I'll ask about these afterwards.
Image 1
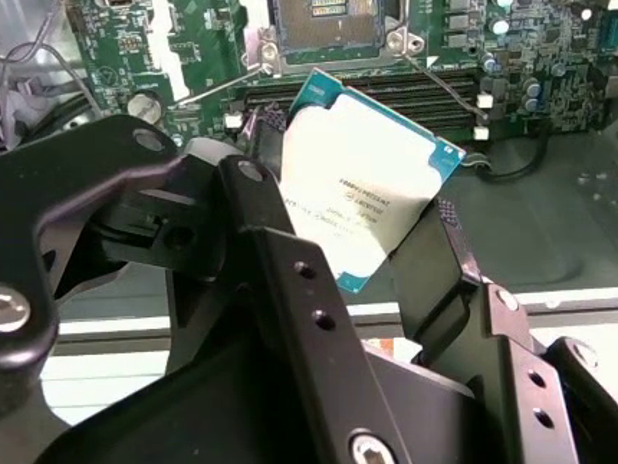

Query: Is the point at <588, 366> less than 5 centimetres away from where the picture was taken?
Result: no
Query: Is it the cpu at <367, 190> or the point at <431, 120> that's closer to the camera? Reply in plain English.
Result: That's the cpu at <367, 190>.
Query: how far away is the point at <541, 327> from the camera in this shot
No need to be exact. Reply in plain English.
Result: I'd say 23 centimetres.
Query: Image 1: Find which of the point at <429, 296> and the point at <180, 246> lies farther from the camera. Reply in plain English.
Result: It's the point at <429, 296>.
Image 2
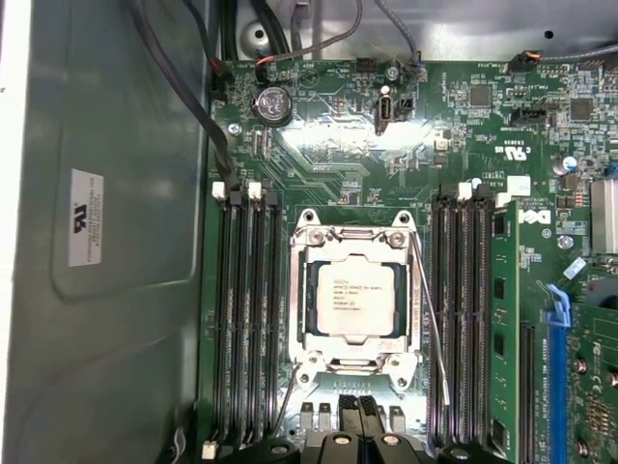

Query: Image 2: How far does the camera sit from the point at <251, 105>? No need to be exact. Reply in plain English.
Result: Its depth is about 22 centimetres.
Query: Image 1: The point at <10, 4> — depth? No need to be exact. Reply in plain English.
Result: The point at <10, 4> sits about 32 centimetres away.
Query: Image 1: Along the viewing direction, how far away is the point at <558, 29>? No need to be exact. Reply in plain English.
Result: Estimated at 31 centimetres.
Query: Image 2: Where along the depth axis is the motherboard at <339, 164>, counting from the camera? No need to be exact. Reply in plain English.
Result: Roughly 22 centimetres.
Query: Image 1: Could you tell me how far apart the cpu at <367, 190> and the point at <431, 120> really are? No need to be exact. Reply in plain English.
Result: Around 21 centimetres, point to point.
